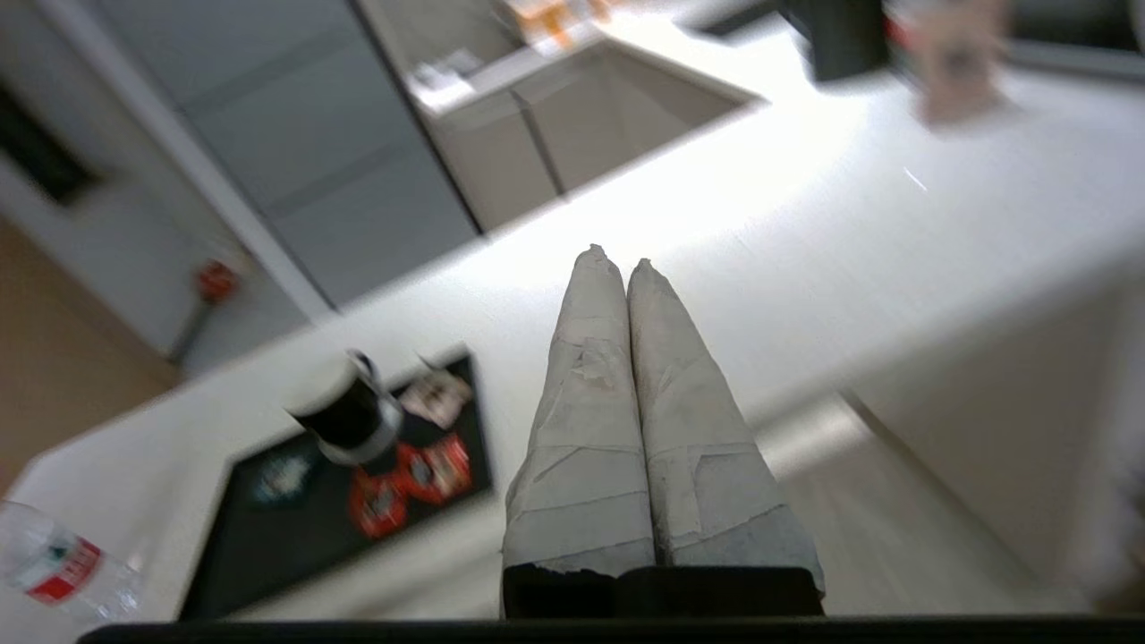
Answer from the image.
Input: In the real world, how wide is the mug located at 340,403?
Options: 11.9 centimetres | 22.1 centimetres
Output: 11.9 centimetres
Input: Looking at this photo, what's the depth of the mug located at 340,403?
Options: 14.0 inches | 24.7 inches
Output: 24.7 inches
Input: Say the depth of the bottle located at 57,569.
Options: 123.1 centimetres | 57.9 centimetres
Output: 57.9 centimetres
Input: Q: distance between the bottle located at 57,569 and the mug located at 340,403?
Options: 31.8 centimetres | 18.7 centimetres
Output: 31.8 centimetres
